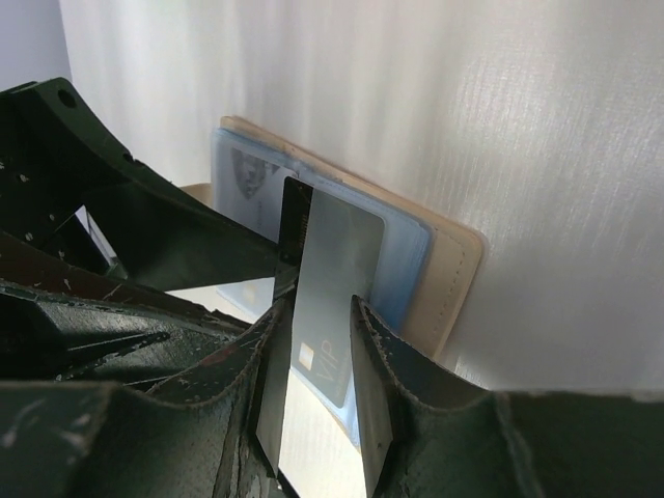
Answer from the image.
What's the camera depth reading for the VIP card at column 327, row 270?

164 millimeters.

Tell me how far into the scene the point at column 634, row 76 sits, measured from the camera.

79 millimeters.

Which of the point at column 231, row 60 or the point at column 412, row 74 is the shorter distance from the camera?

The point at column 412, row 74.

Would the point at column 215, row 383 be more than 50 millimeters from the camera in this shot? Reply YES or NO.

YES.

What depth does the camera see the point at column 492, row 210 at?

108 millimeters.

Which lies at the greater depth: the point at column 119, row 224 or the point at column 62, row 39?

The point at column 62, row 39.

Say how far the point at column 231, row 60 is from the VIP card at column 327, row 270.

122 millimeters.

